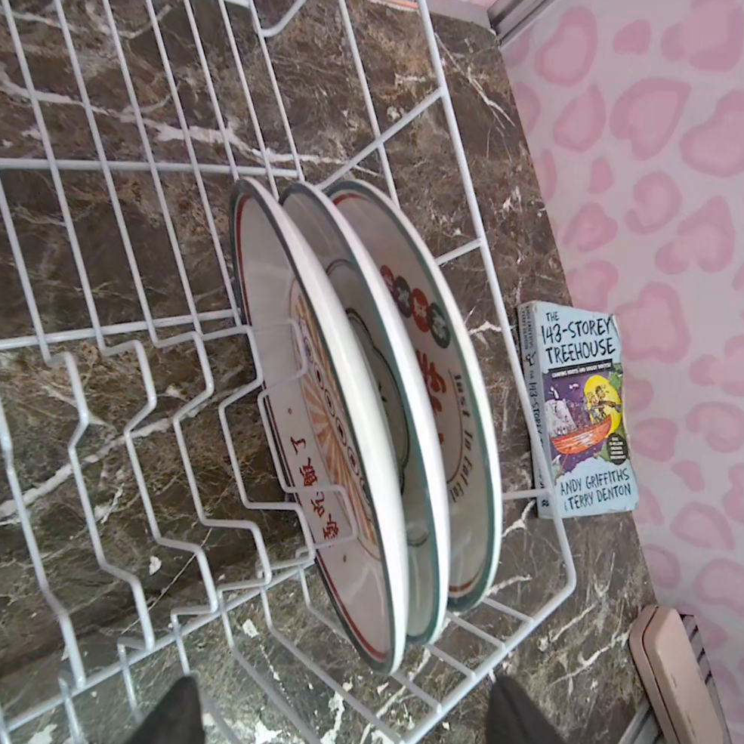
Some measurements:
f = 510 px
Hey, in this wrist-cam shot, is the plate located at (358, 285) down or up from the dish rack located at (248, 618)?
=> up
Looking at this shot, are the fingertips on the left side of the dish rack located at (248, 618)?
=> No.
Does the plate located at (358, 285) lie farther from the camera than the dish rack located at (248, 618), or closer to it?
=> closer
